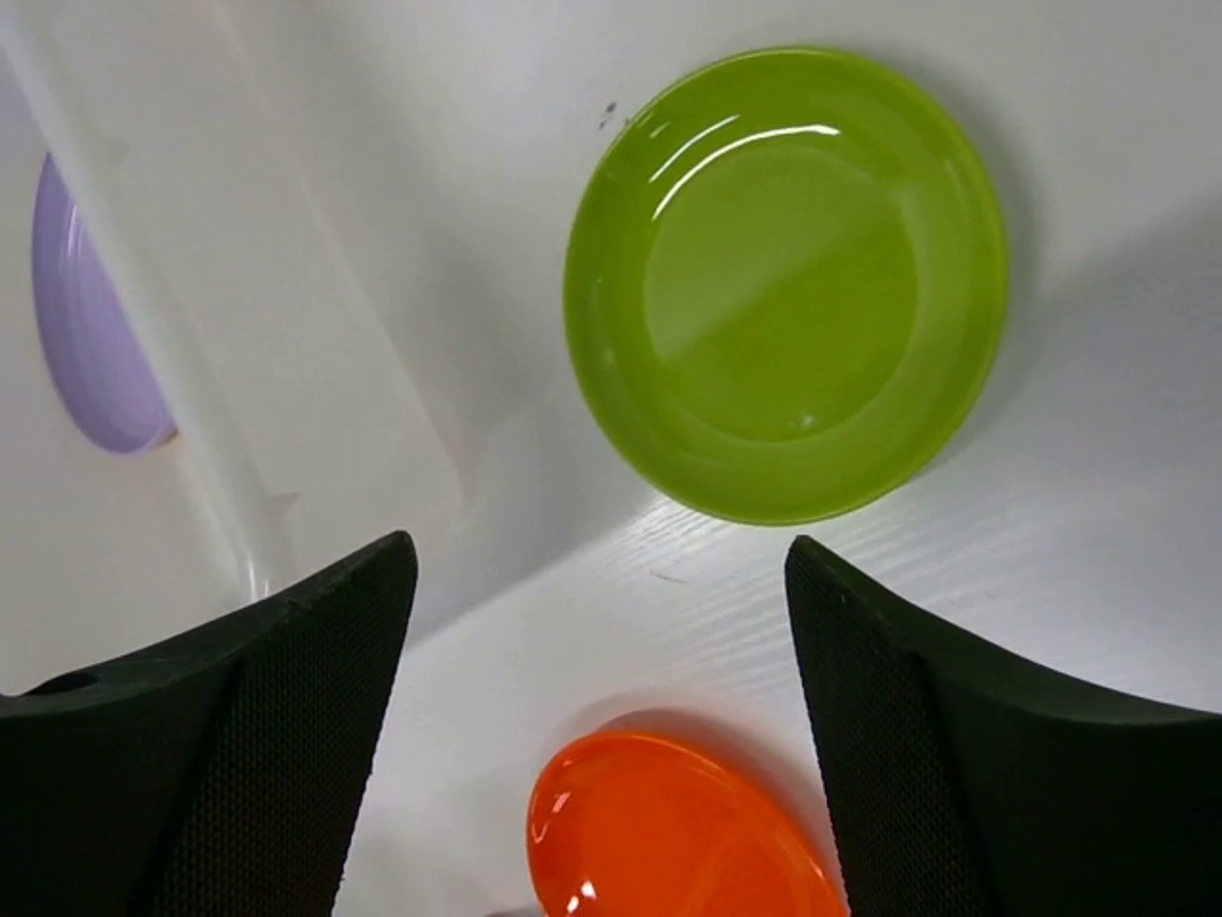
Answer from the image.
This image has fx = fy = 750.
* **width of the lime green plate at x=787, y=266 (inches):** 5.8
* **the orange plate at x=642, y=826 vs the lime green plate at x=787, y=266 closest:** lime green plate
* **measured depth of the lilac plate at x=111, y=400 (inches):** 18.2
